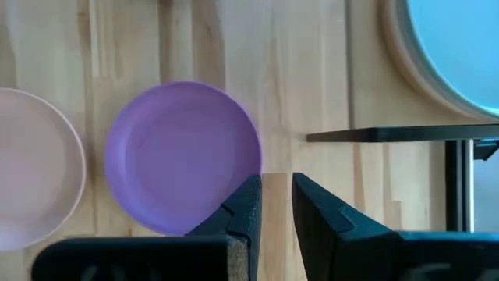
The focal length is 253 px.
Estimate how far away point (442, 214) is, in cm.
37.4
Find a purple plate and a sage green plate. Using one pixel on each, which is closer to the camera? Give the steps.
Purple plate: at (183, 156), depth ≈ 34.0 cm
Sage green plate: at (460, 46), depth ≈ 19.2 cm
Comparison: 19.2 < 34.0
Closer: sage green plate
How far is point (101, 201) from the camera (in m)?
0.337
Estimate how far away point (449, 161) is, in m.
0.366
